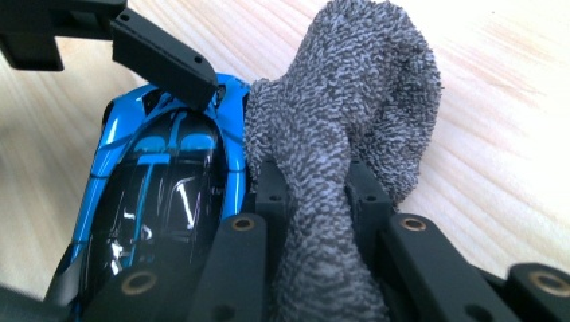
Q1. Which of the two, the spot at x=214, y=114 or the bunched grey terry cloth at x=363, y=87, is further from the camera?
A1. the spot at x=214, y=114

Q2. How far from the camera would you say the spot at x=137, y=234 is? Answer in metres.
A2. around 0.089 metres

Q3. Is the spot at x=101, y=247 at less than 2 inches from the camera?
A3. nope

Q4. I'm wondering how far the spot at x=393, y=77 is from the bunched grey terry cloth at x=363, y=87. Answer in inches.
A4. around 0.7 inches

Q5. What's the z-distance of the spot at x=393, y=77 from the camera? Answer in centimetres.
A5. around 9.1 centimetres

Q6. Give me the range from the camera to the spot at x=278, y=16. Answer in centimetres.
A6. around 18.5 centimetres

